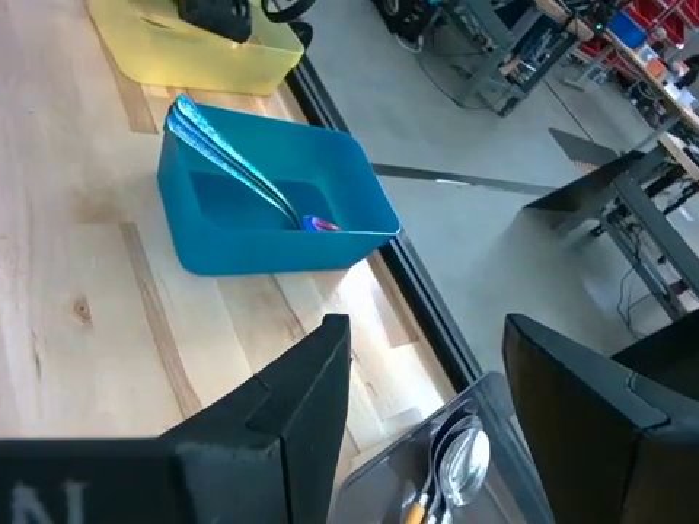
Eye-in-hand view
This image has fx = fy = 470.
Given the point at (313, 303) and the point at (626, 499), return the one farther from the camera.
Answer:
the point at (313, 303)
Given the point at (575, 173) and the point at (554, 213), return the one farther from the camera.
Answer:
the point at (575, 173)
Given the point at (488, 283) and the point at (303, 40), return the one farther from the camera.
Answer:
the point at (488, 283)
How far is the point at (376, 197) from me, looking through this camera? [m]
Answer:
0.451 metres
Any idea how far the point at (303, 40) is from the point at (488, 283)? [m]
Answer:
1.725 metres
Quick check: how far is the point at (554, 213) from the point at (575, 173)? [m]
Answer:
0.978 metres
